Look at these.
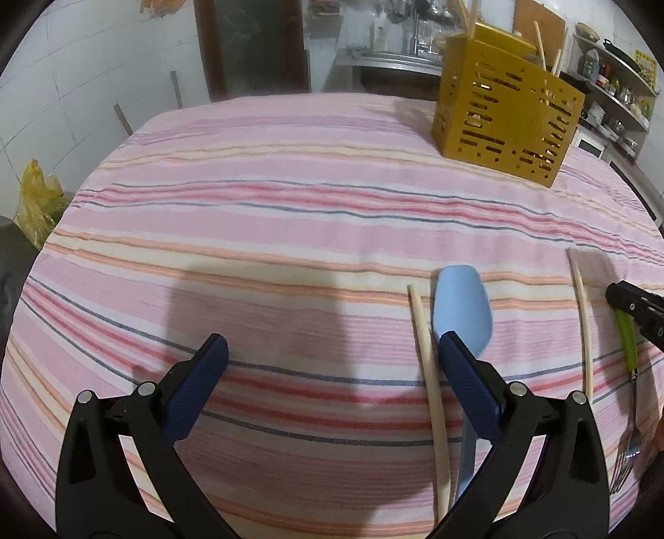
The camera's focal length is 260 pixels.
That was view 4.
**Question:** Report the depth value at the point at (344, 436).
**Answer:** 89 mm

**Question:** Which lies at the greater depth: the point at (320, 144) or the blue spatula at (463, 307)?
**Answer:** the point at (320, 144)

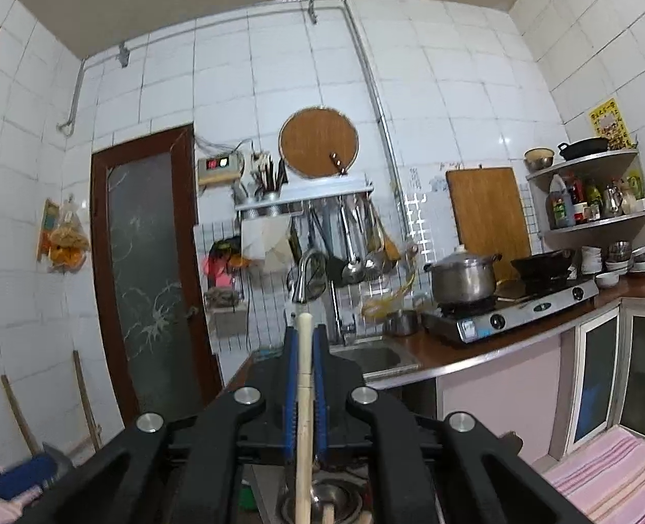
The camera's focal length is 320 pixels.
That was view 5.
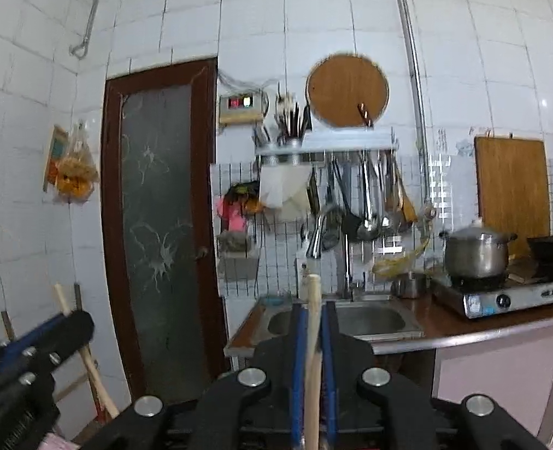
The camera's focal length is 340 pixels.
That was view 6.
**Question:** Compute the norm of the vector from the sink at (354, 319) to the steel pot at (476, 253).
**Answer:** 476 mm

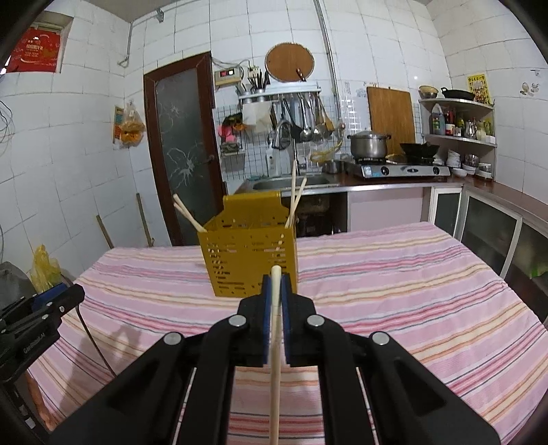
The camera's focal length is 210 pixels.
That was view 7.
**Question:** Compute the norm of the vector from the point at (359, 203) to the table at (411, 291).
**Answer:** 863 mm

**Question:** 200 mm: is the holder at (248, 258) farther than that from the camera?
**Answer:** yes

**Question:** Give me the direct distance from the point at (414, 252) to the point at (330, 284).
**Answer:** 213 mm

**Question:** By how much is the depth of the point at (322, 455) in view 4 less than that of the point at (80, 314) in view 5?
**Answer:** 1247 mm

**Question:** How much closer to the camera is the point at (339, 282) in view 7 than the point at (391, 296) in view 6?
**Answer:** 952 mm

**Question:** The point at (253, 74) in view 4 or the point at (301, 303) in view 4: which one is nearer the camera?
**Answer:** the point at (301, 303) in view 4

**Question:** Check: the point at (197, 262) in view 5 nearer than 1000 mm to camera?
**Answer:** no

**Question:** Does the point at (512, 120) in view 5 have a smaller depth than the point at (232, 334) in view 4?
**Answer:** no

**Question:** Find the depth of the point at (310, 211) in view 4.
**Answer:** 170 mm

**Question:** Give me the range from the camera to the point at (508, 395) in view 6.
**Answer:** 870 mm

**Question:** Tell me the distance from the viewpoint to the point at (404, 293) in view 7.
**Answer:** 290 mm

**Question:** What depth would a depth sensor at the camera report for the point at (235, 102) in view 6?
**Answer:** 1435 mm

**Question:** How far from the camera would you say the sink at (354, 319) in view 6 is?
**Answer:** 1097 mm

